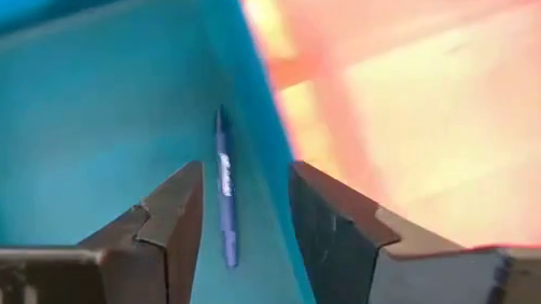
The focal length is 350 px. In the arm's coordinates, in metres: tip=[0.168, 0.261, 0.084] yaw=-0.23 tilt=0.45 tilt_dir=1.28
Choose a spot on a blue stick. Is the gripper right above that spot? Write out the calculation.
Blue stick: at (225, 184)
Where the gripper would land: (234, 167)
Gap right in the image ≈ -0.005 m
Gap up in the image ≈ -0.010 m
Image right, in the arm's axes = (cos(yaw), sin(yaw)) = (cos(-0.23), sin(-0.23)) = (0.974, -0.228)
Image up, in the arm's axes = (-sin(yaw), cos(yaw)) = (0.228, 0.974)
Move = gap right × image right + gap up × image up = -0.005 × (0.974, -0.228) + (-0.010) × (0.228, 0.974) = (-0.007, -0.009) m
Goal = tip + move = (0.168, 0.261) + (-0.007, -0.009) = (0.161, 0.252) m
Length of the move = √((-0.007)² + (-0.009)²) = 0.011 m
Lined up (within 0.02 m)? 0.011 < 0.02, so yes
